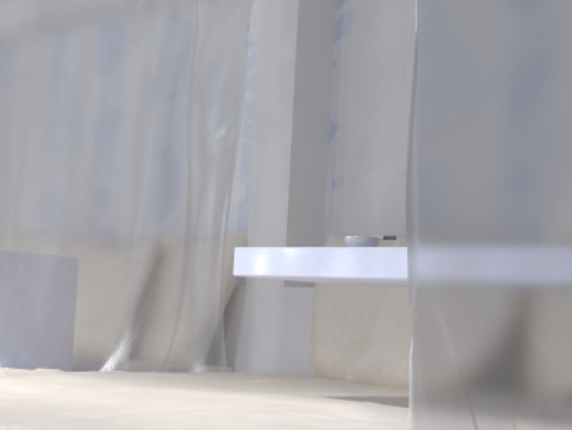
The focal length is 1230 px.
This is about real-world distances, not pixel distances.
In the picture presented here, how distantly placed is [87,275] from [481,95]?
2418mm

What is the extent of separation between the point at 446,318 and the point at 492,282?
0.11 meters

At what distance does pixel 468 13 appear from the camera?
1.60m

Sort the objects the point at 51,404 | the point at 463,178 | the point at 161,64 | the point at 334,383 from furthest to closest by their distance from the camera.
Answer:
the point at 161,64, the point at 334,383, the point at 51,404, the point at 463,178

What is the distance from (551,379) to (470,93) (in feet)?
1.44

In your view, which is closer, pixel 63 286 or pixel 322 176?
pixel 63 286

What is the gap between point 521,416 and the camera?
1.66 meters

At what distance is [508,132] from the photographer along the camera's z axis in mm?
1669

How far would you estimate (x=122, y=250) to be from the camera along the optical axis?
4.01 meters

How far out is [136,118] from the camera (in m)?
4.05

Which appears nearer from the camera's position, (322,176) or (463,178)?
(463,178)

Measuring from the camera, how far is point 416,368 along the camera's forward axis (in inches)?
57.1

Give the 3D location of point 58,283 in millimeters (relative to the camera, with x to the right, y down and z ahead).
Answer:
(-701, 212, 3789)

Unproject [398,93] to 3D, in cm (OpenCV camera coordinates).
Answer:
(40, -43, 437)

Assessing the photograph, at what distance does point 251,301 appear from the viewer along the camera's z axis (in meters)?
4.50

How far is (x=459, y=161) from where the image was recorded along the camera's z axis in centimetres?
159

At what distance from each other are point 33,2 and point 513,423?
2.61 meters

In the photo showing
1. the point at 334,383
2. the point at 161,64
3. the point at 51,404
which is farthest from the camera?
the point at 161,64

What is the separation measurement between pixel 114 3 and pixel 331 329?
127cm

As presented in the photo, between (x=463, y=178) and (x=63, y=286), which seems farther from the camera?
(x=63, y=286)

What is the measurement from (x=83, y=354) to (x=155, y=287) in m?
0.34

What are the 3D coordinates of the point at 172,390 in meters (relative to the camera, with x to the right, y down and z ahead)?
(-0.28, 0.42, 2.97)

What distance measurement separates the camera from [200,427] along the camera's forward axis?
206 centimetres
